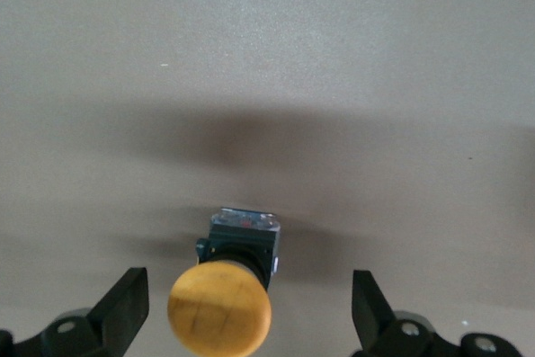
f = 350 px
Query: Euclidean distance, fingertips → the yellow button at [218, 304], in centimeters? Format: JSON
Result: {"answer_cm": 4.3}
